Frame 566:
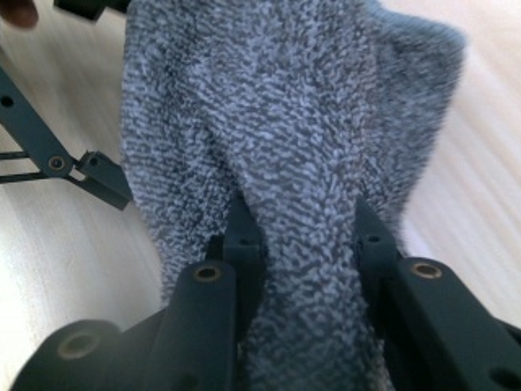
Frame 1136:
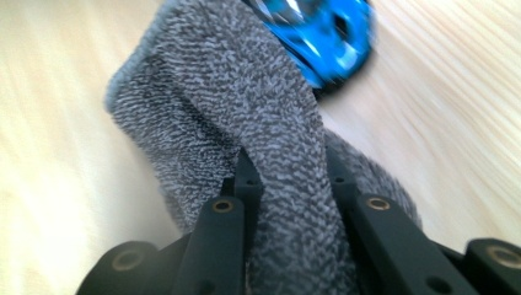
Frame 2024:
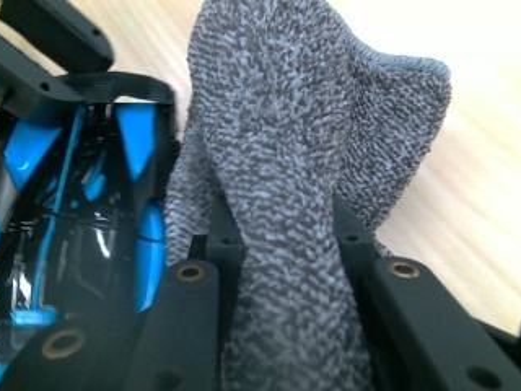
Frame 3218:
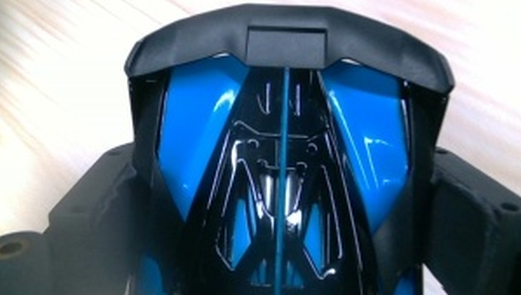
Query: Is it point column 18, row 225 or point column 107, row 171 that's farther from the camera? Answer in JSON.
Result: {"estimate": "point column 18, row 225"}
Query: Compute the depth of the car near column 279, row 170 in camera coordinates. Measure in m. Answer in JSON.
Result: {"estimate_m": 0.074}
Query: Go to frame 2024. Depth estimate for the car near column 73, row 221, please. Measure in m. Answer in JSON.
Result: {"estimate_m": 0.110}
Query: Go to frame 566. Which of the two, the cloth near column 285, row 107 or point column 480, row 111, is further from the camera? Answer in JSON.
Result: {"estimate": "point column 480, row 111"}
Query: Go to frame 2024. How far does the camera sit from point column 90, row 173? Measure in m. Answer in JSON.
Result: {"estimate_m": 0.118}
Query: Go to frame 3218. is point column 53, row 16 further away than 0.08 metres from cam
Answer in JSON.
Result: {"estimate": true}
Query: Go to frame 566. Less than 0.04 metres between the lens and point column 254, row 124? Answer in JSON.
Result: {"estimate": false}
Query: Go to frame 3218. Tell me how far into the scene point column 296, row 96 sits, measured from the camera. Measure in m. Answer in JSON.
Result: {"estimate_m": 0.076}
